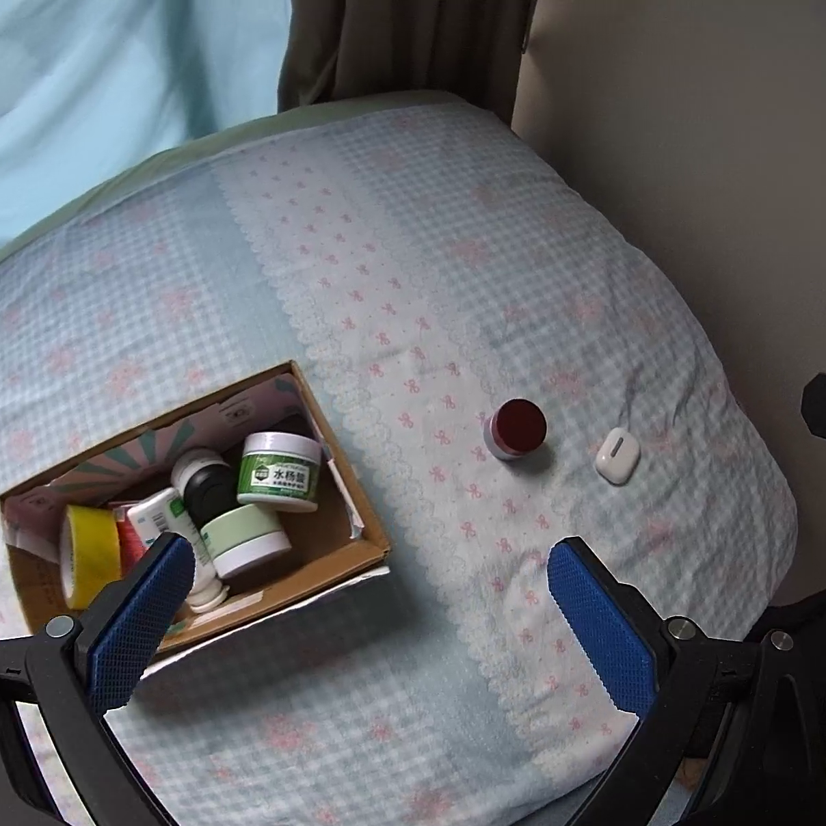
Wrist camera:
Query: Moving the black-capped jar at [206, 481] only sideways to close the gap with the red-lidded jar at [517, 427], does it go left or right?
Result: right
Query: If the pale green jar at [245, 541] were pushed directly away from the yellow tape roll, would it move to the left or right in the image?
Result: right
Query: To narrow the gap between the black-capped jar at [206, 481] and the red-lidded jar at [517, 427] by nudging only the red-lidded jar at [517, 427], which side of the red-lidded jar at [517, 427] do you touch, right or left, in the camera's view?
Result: right
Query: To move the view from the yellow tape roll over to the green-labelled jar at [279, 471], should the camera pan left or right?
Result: right
